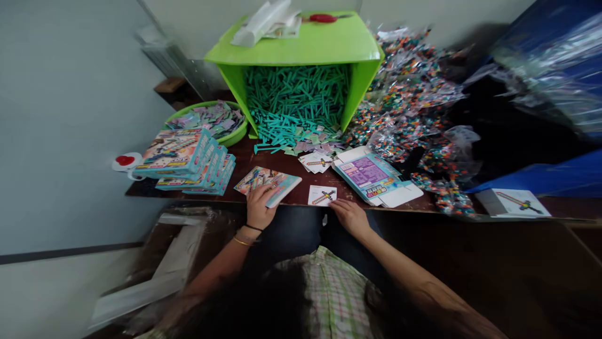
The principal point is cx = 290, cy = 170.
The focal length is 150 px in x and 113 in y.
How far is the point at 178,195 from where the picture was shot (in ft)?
1.788

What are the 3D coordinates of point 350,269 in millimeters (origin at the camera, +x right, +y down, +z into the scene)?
(153, 335, 373)

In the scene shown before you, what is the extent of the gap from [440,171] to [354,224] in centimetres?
42.9

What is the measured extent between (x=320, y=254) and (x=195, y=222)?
0.622 metres

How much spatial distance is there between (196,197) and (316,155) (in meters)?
0.497

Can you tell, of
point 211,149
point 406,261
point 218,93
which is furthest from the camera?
point 218,93

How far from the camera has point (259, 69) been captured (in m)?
0.626

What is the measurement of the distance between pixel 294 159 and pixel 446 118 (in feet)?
2.023

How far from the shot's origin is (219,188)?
0.496 metres

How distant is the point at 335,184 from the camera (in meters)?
0.520

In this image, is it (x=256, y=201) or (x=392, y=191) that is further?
(x=392, y=191)

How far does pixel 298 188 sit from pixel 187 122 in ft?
2.021

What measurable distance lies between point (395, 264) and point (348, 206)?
0.190 meters

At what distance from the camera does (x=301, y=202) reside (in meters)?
0.492

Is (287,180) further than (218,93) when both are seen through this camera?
No

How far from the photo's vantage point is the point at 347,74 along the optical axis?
0.586m

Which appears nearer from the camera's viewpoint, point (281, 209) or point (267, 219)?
point (267, 219)

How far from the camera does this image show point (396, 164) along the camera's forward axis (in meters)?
0.498

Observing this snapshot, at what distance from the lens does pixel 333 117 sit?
67.4cm

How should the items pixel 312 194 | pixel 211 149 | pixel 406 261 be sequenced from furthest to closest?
pixel 312 194 > pixel 211 149 > pixel 406 261

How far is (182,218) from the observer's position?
2.300 feet

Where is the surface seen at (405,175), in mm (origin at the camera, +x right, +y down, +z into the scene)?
(372, 19, 476)

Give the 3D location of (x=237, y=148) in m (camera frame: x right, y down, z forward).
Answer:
(-0.239, -0.130, 0.660)
